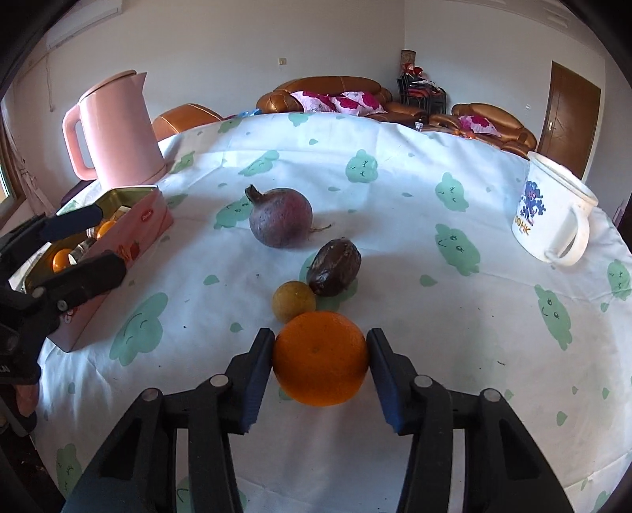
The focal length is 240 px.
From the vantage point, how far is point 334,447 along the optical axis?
0.098 metres

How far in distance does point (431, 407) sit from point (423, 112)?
12.182 ft

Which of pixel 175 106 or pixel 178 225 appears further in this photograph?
pixel 175 106

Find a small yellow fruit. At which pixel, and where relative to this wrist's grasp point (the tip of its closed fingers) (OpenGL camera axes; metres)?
[293, 302], offset (-0.016, 0.019, -0.010)

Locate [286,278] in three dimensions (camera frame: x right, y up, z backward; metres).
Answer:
(-0.024, -0.005, -0.177)

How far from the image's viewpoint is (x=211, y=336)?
0.472ft

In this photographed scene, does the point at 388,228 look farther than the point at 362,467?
Yes

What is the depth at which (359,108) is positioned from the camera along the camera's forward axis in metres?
2.225

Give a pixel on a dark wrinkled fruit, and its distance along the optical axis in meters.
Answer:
(335, 273), 0.142 meters

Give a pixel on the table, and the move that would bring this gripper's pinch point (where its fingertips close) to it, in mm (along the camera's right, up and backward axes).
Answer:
(454, 355), offset (83, -15, 3)

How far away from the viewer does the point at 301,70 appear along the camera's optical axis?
2.170 m

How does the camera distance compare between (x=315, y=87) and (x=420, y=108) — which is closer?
(x=315, y=87)

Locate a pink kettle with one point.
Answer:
(119, 130)

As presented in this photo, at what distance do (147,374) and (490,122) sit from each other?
3.850 metres

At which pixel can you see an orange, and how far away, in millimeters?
(320, 357), 98 millimeters

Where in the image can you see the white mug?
[553, 213]

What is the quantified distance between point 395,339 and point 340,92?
3.110 metres

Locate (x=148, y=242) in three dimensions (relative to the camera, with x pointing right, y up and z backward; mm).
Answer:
(-182, 31, -212)

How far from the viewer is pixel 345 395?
9.8 cm

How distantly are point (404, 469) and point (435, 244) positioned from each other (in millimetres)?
177

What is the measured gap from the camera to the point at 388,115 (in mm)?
2405

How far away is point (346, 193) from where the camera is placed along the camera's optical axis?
0.261 meters

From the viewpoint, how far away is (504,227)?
221mm
